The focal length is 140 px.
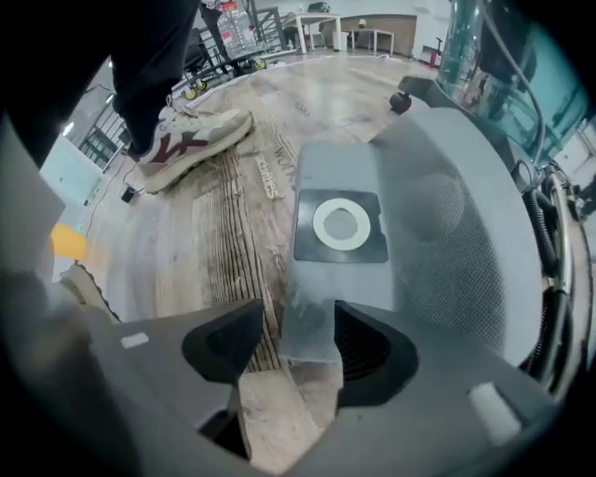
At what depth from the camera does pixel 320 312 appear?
12.7 centimetres

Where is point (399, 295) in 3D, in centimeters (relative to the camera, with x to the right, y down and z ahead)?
(10.5, 6.4, 11.8)

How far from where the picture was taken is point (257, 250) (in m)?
0.162

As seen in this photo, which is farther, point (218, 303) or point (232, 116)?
point (232, 116)

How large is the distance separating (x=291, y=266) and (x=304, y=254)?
19 mm

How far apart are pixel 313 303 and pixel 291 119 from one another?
1.158 ft

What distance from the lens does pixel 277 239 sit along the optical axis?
16.3 centimetres

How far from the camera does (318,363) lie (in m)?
0.108

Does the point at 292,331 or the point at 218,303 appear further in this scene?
the point at 218,303

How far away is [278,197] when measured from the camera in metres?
0.184

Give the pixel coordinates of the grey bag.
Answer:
[420,252]

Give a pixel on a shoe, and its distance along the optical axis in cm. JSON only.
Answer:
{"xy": [192, 141], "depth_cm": 20.0}

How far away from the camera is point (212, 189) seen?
0.216 meters

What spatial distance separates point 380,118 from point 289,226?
12.52 inches

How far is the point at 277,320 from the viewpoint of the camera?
130 mm

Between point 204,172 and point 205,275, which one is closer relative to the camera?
point 205,275

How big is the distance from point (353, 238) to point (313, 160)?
13.1 cm

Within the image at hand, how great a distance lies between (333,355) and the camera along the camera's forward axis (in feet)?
0.395

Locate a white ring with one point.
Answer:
(342,224)

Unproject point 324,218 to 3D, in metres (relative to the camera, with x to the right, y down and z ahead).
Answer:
(0.032, -0.017, 0.159)
